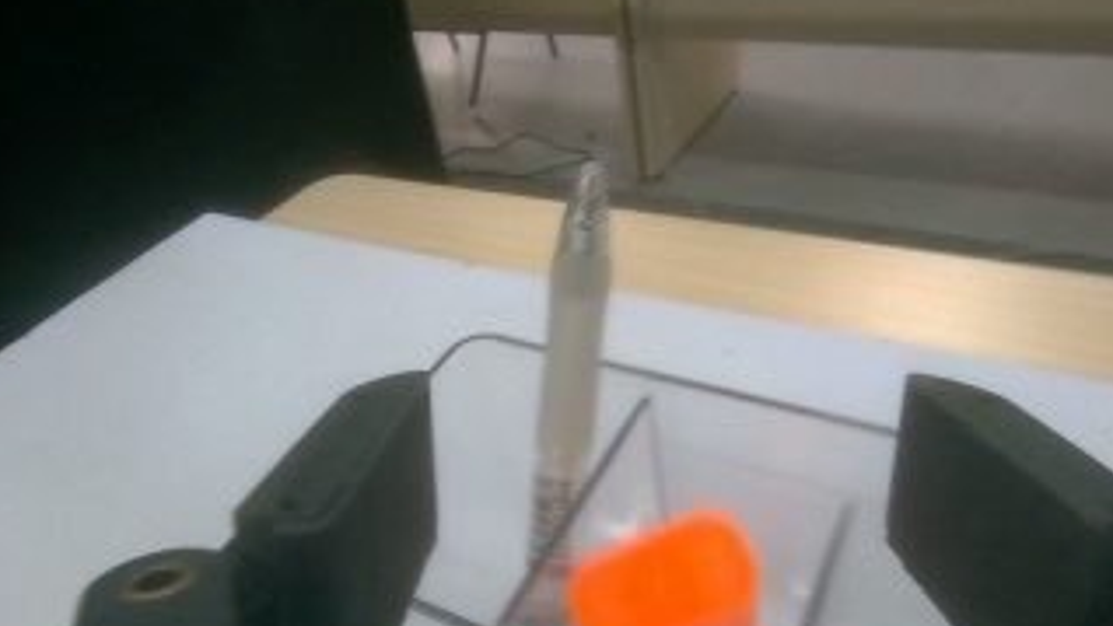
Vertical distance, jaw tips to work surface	4.9 in
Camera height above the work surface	8.0 in
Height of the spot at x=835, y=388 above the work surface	0.0 in
